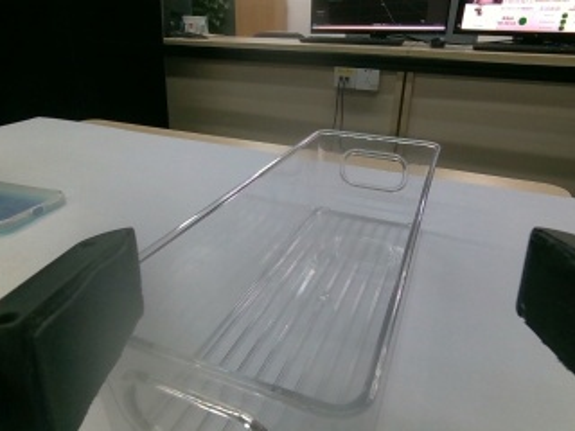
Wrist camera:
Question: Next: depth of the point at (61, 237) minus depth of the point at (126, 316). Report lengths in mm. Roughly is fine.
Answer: 226

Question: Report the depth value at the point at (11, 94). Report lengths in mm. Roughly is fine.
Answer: 957

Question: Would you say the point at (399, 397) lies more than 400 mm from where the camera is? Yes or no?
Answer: no

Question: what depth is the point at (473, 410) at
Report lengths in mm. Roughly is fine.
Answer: 175

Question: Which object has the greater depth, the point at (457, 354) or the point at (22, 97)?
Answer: point at (22, 97)

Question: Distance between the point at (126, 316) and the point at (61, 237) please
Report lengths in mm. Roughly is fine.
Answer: 268

